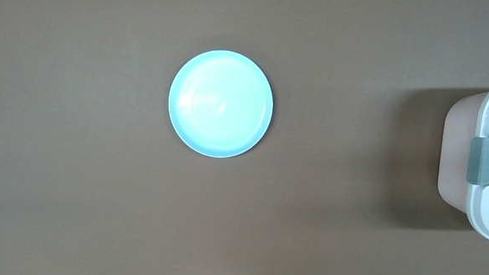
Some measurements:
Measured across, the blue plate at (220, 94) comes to 18.4 cm.
